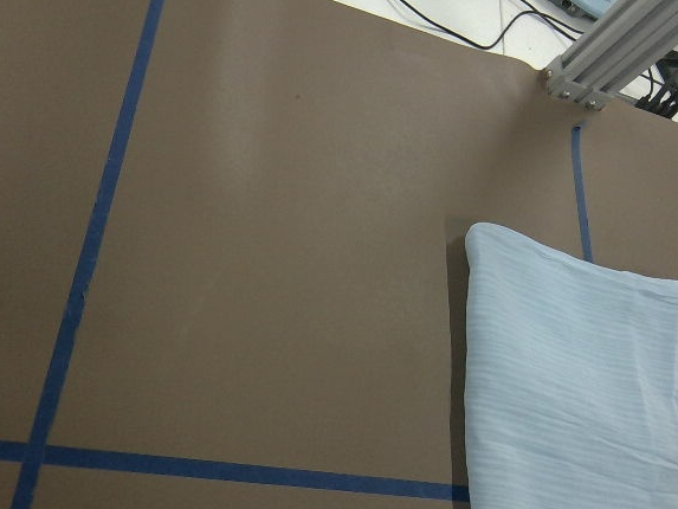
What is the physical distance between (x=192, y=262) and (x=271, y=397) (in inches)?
4.03

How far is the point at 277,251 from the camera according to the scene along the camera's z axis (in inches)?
15.24

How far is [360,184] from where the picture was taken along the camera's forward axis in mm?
435

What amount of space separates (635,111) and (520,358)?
34.0 cm

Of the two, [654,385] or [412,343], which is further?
[654,385]

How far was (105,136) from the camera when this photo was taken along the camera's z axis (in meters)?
0.374

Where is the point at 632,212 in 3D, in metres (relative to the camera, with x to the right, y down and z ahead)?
(0.282, -0.040, 0.536)

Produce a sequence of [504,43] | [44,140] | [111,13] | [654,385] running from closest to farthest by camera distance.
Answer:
[44,140]
[111,13]
[654,385]
[504,43]

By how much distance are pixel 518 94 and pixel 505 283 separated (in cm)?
20.6

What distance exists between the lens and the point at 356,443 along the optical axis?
35.5 centimetres

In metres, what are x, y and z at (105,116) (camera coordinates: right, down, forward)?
(-0.161, -0.095, 0.379)

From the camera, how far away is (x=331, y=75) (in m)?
0.467

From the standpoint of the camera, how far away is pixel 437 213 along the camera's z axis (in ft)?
1.482

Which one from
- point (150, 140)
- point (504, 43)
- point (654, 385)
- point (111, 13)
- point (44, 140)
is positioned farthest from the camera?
point (504, 43)

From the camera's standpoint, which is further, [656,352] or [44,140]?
[656,352]

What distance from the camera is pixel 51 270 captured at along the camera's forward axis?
1.078 feet

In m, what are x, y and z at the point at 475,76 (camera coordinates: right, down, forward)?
(0.129, -0.169, 0.529)

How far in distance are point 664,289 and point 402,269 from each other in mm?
266

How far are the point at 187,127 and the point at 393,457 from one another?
0.890 ft

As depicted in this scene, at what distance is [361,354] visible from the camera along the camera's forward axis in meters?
0.380

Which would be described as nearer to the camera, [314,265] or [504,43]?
[314,265]

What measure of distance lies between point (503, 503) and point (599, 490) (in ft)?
0.290

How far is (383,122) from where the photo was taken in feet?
1.534
